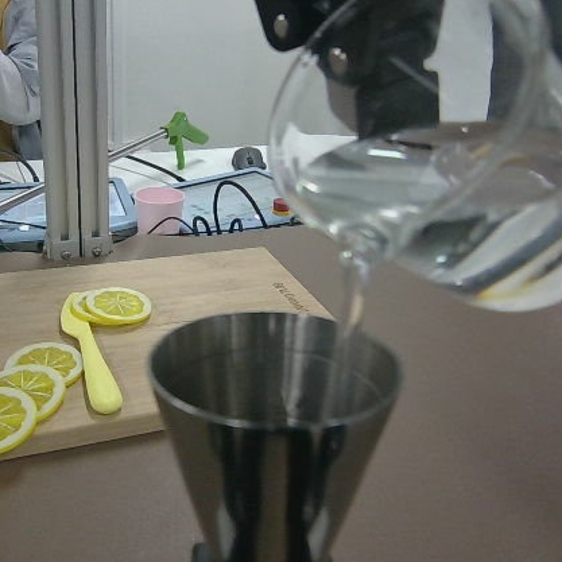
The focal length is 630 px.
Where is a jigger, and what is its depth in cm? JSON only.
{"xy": [272, 457], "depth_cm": 10.7}
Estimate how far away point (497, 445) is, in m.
0.45
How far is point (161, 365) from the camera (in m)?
0.13
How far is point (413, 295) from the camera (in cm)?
64.5
